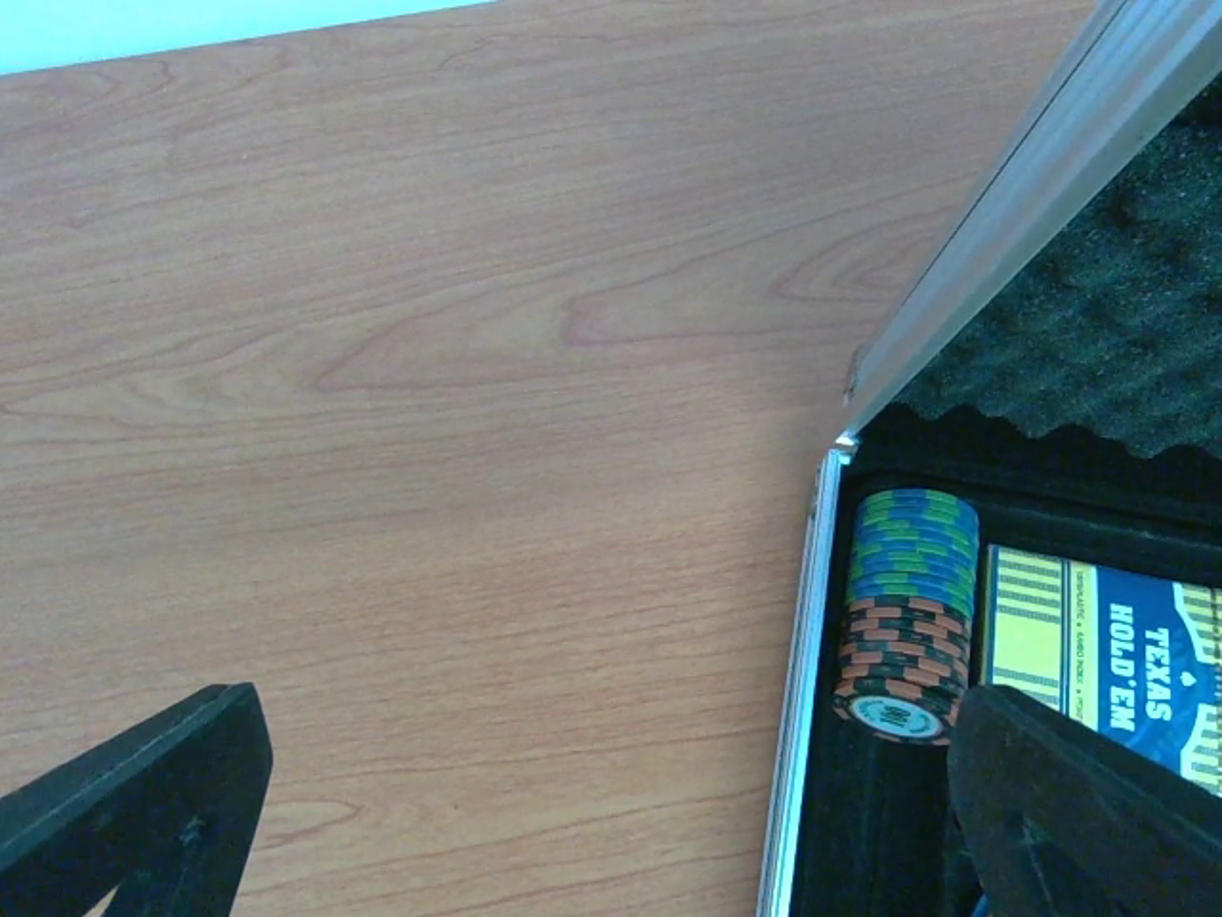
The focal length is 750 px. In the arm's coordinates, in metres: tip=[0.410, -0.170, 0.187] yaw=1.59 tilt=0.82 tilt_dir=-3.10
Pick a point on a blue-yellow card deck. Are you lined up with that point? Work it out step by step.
Blue-yellow card deck: at (1110, 644)
Spot straight below the gripper: (623, 752)
Gap right in the image ~ 0.157 m
Gap up in the image ~ 0.031 m
Image right, in the arm's axes = (cos(yaw), sin(yaw)) = (cos(1.59), sin(1.59)) = (-0.019, 1.000)
Image up, in the arm's axes = (-sin(yaw), cos(yaw)) = (-1.000, -0.019)
Move = gap right * image right + gap up * image up = 0.157 * (-0.019, 1.000) + 0.031 * (-1.000, -0.019) = (-0.034, 0.156) m
New position = tip + move = (0.410, -0.170) + (-0.034, 0.156) = (0.376, -0.014) m
Distance to move = sqrt((-0.034)**2 + 0.156**2) = 0.160 m
Lined up (within 0.02 m)? 0.160 >= 0.02, so no
